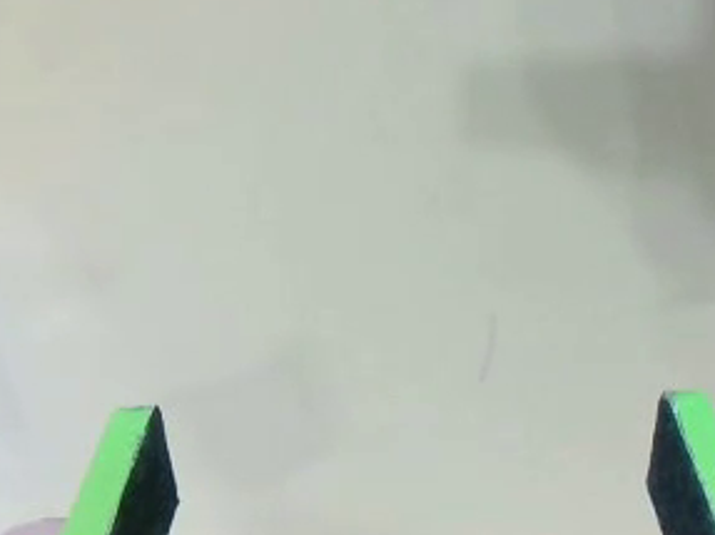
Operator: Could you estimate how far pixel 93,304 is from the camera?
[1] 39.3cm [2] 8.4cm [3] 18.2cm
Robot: [1]
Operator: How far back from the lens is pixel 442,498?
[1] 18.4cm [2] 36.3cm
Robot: [2]
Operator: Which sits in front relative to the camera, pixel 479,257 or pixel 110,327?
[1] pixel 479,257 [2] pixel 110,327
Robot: [1]
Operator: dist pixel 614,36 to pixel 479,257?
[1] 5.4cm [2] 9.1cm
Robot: [2]
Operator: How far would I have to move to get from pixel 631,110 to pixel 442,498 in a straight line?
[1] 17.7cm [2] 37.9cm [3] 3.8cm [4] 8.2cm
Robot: [1]
